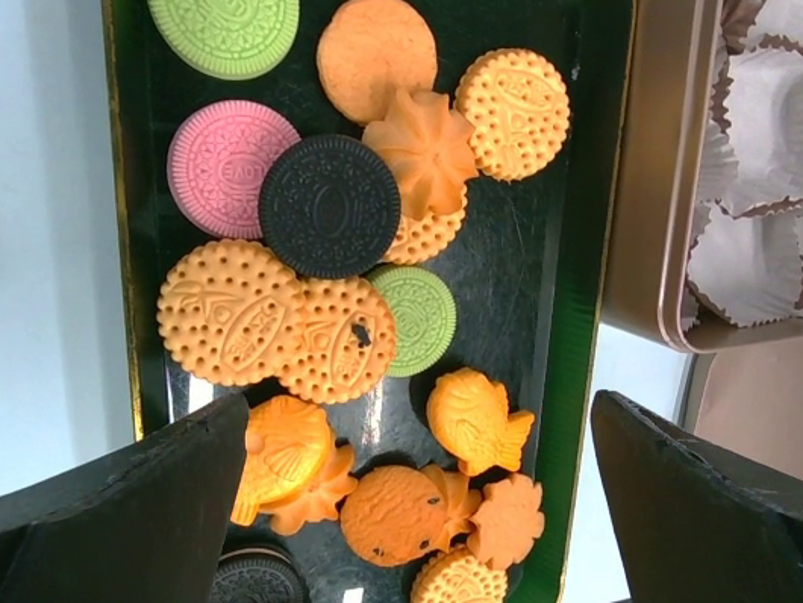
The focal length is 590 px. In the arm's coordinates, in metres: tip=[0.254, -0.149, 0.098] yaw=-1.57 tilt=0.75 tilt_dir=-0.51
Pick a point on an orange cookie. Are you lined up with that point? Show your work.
Orange cookie: pixel (512, 94)
Going straight down, the gripper lands at: (340, 343)
Error right in the picture ≈ 0.071 m
Error up in the picture ≈ 0.087 m
Picture right, in the arm's axes = (cos(yaw), sin(yaw)) = (cos(-1.57), sin(-1.57)) = (0.001, -1.000)
Picture up, in the arm's axes = (-sin(yaw), cos(yaw)) = (1.000, 0.001)
Move = error right × picture right + error up × picture up = 0.071 × (0.001, -1.000) + 0.087 × (1.000, 0.001) = (0.087, -0.071) m
Target = tip + move = (0.254, -0.149) + (0.087, -0.071) = (0.341, -0.220) m
Length of the move = √(0.087² + (-0.071)²) = 0.112 m
Lined up (within 0.02 m)? 0.112 ≥ 0.02, so no
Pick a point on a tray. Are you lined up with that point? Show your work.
Tray: pixel (521, 265)
Going straight down, the gripper lands at: (340, 343)
Error right in the picture ≈ 0.087 m
Error up in the picture ≈ 0.020 m
Picture right, in the arm's axes = (cos(yaw), sin(yaw)) = (cos(-1.57), sin(-1.57)) = (0.001, -1.000)
Picture up, in the arm's axes = (-sin(yaw), cos(yaw)) = (1.000, 0.001)
Move = error right × picture right + error up × picture up = 0.087 × (0.001, -1.000) + 0.020 × (1.000, 0.001) = (0.020, -0.087) m
Target = tip + move = (0.254, -0.149) + (0.020, -0.087) = (0.274, -0.236) m
Length of the move = √(0.020² + (-0.087)²) = 0.089 m
Lined up (within 0.02 m)? 0.089 ≥ 0.02, so no
